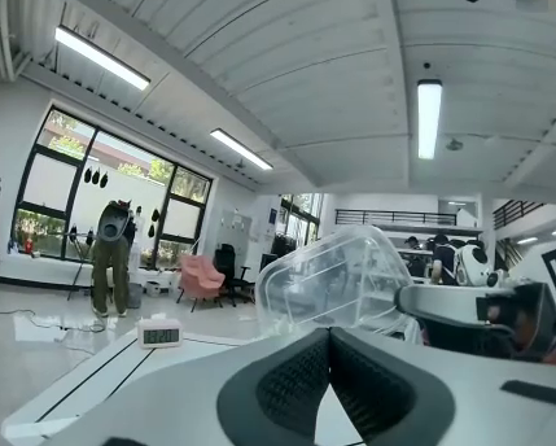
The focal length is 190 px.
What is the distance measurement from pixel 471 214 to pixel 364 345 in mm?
4285

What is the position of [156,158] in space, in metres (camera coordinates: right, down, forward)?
(-2.335, -1.207, 3.547)

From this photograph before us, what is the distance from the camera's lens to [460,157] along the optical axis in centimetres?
199.5

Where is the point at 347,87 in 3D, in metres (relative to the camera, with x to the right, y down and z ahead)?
(0.646, -1.425, 1.728)

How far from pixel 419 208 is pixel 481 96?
100.47 inches

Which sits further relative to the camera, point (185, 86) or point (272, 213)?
point (272, 213)

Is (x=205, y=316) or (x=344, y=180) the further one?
(x=344, y=180)

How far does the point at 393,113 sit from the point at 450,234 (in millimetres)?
2117

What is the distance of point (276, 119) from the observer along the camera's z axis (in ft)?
8.571

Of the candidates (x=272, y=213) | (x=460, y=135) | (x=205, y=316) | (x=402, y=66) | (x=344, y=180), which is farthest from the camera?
(x=272, y=213)

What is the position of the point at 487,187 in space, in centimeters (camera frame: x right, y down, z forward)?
(355.5, -72.9, 215.1)

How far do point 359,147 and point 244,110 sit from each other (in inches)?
67.31

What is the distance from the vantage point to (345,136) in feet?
8.351

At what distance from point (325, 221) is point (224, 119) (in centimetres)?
281.7

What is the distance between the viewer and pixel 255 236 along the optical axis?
16.258 feet

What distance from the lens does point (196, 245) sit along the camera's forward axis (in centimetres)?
424.8

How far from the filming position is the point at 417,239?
2744 mm

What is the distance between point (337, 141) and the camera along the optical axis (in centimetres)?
270.4

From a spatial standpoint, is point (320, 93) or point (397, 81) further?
point (320, 93)

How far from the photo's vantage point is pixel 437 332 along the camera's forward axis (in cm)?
11.7

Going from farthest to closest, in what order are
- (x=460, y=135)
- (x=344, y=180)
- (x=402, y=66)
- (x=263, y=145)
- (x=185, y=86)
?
1. (x=344, y=180)
2. (x=263, y=145)
3. (x=185, y=86)
4. (x=460, y=135)
5. (x=402, y=66)

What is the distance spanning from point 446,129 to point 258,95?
232.1cm

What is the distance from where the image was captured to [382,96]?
1668 mm
